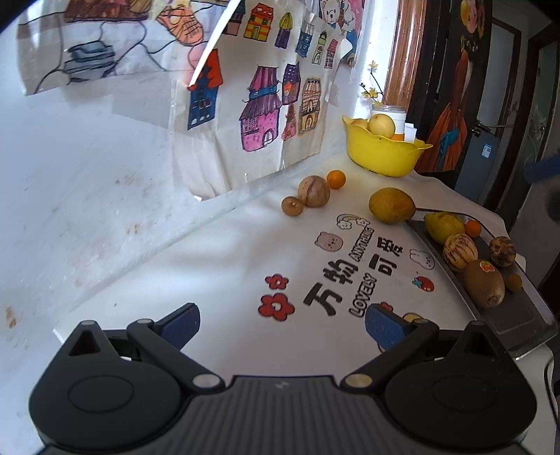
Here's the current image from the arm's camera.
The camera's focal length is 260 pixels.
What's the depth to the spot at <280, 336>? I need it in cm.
About 19.5cm
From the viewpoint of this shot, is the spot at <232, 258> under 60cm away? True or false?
True
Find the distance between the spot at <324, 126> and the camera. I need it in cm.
About 50.4cm
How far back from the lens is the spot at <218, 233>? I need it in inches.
About 11.3in
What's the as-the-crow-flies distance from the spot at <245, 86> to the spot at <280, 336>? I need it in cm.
About 25.6cm
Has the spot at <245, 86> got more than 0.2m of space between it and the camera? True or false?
True
